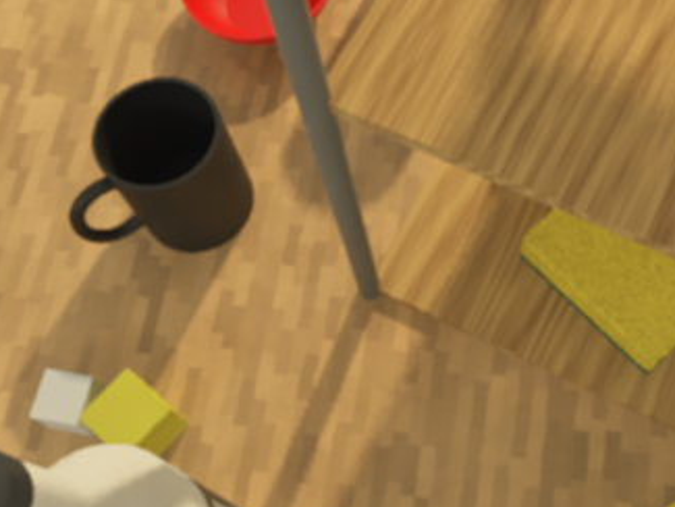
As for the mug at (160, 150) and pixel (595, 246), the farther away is the mug at (160, 150).
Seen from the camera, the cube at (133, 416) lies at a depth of 57.4cm.
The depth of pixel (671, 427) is 56.0cm.
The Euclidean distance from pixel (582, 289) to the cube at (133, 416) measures 28.1cm.
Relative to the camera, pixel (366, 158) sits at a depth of 66.7cm.
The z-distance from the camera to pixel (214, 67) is 71.4cm.
